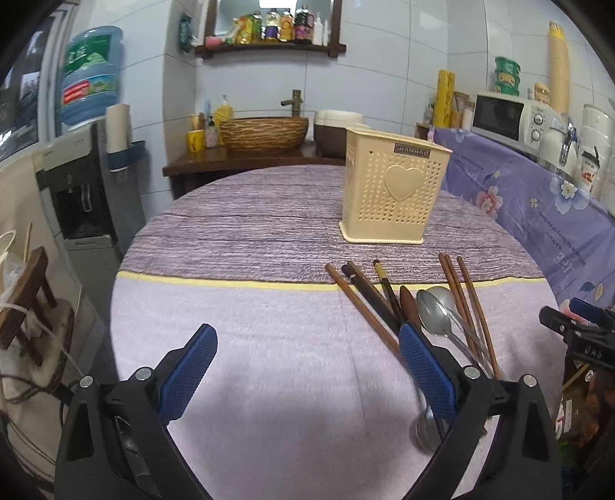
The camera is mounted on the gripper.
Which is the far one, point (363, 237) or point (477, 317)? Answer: Point (363, 237).
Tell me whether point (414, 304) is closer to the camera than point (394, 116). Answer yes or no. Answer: Yes.
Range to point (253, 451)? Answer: About 11.5 cm.
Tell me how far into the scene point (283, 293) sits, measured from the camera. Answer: About 24.3 cm.
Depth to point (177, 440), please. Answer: About 11.0 cm.
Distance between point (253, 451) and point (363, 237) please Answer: About 29.3 cm.
